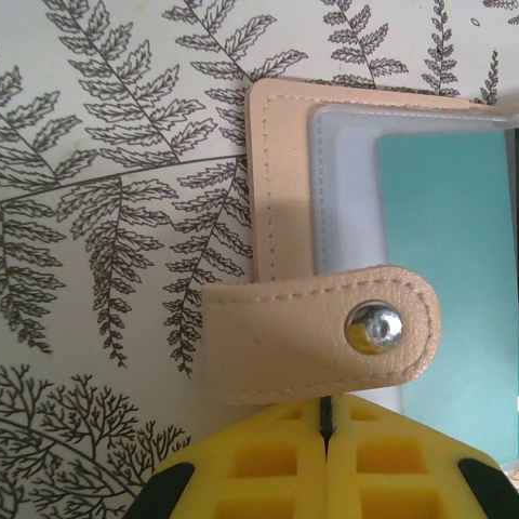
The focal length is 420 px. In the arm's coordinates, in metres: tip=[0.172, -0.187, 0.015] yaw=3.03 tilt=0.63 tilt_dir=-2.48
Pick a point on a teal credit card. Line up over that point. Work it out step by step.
Teal credit card: pixel (443, 270)
Spot straight below the gripper: (314, 406)
Offset right in the picture ~ 0.031 m
Offset up in the picture ~ 0.032 m
Picture right, in the arm's axes = (cos(yaw), sin(yaw)) = (cos(3.03), sin(3.03)) = (-0.994, 0.111)
Picture up, in the arm's axes = (-sin(yaw), cos(yaw)) = (-0.111, -0.994)
Move = offset right * picture right + offset up * picture up = 0.031 * (-0.994, 0.111) + 0.032 * (-0.111, -0.994) = (-0.034, -0.028) m
Target = tip + move = (0.172, -0.187) + (-0.034, -0.028) = (0.138, -0.215) m
Distance to move = sqrt((-0.034)**2 + (-0.028)**2) = 0.044 m
Lined up already (within 0.02 m)? 0.044 >= 0.02, so no
